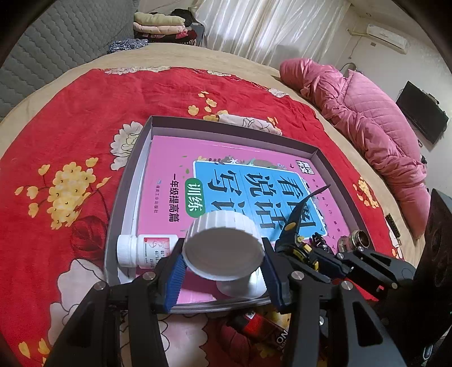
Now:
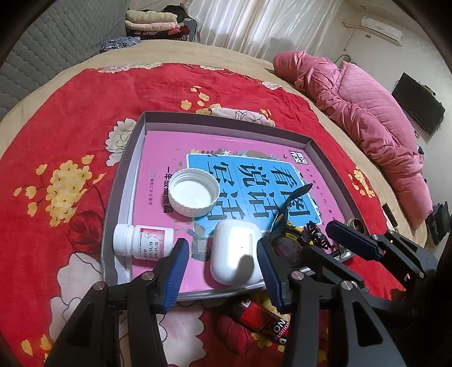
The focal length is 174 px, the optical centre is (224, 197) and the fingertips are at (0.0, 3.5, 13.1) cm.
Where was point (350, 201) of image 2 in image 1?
[355, 212]
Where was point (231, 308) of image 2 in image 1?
[235, 319]
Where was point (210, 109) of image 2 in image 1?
[218, 116]
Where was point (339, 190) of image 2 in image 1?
[344, 201]
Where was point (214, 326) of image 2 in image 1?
[217, 337]
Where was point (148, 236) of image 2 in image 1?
[153, 245]
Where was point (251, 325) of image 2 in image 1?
[254, 335]
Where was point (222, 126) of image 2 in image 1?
[229, 134]
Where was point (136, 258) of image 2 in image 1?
[141, 268]
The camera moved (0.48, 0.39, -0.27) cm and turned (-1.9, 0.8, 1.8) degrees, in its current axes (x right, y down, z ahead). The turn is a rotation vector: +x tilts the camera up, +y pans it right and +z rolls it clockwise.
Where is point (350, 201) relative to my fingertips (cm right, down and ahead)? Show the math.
In image 1: (355, 212)
Lens distortion: too large to triangulate
Depth ≈ 22.0 cm
Right of the camera ≈ 19.8 cm
Down from the camera ≈ 0.6 cm
Offset = (right, down, depth) - fingertips = (19.8, 0.6, 22.0) - (0.0, 3.5, 13.1) = (19.8, -2.9, 8.9) cm
If I closed now, would that point be between the fingertips? no
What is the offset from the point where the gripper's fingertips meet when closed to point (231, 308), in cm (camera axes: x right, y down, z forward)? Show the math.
In image 1: (235, 319)
Lens distortion: too large to triangulate
Depth ≈ 12.4 cm
Right of the camera ≈ 0.6 cm
Down from the camera ≈ 9.2 cm
Offset = (right, down, depth) - fingertips = (0.6, 9.2, 12.4) - (0.0, 3.5, 13.1) = (0.6, 5.7, -0.7) cm
If I closed now, would that point be between the fingertips? no
